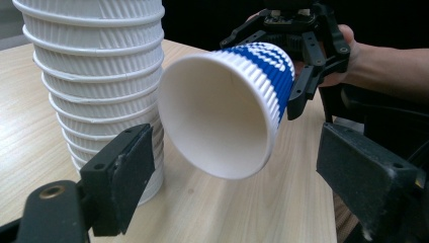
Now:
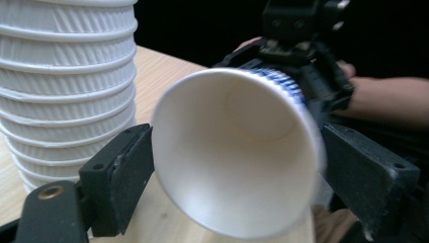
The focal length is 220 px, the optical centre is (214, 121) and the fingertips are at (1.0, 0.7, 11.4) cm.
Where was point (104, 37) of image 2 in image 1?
[139, 22]
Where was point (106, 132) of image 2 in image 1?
[141, 109]
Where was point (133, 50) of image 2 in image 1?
[161, 34]
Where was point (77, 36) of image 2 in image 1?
[117, 22]
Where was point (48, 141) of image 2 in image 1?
[93, 117]
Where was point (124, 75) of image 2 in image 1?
[155, 57]
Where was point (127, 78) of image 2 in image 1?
[158, 60]
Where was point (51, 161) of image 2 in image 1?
[96, 136]
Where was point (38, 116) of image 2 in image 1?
[86, 95]
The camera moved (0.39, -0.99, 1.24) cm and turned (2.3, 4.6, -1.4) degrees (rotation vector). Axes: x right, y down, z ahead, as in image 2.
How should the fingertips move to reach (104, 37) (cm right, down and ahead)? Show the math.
In image 1: (139, 22)
Lens distortion: small
Without the rotation = (139, 22) rotated by (-2.3, -4.6, 1.4) degrees = (123, 28)
Parallax in x = 123 - 104 = 19 px
Pixels from centre = 123 - 214 = -91 px
Depth = (focal length * move right - pixels from centre * move ahead) / parallax = (220 * 0.39 - (-91) * 1.24) / 19 = (85.8 - (-112.84)) / 19 = 198.64 / 19 = 10.5 cm
Right of the camera = (x - centre x) * depth / focal length = (104 - 214) * 10.5 / 220 = -5.2 cm
Down from the camera = (y - centre y) * depth / focal length = (37 - 121) * 10.5 / 220 = -4.0 cm
From the fingertips = (right, down, depth) - fingertips = (-5.2, -4.0, 10.5) - (1.0, 0.7, 11.4) = (-6.2, -4.7, -0.9) cm
Between the fingers? no
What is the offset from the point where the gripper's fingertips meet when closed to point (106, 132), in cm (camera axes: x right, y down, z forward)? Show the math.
In image 1: (141, 109)
Lens distortion: small
Without the rotation = (141, 109) rotated by (-2.3, -4.6, 1.4) degrees = (121, 116)
Parallax in y = 116 - 132 = -16 px
Pixels from centre = 116 - 121 = -5 px
Depth = (focal length * move down - pixels from centre * move ahead) / parallax = (220 * (-0.99) - (-5) * 1.24) / (-16) = (-217.8 - (-6.2)) / (-16) = -211.6 / (-16) = 13.2 cm
Right of the camera = (x - centre x) * depth / focal length = (106 - 214) * 13.2 / 220 = -6.5 cm
Down from the camera = (y - centre y) * depth / focal length = (132 - 121) * 13.2 / 220 = 0.7 cm
From the fingertips = (right, down, depth) - fingertips = (-6.5, 0.7, 13.2) - (1.0, 0.7, 11.4) = (-7.5, 0.0, 1.8) cm
Between the fingers? no
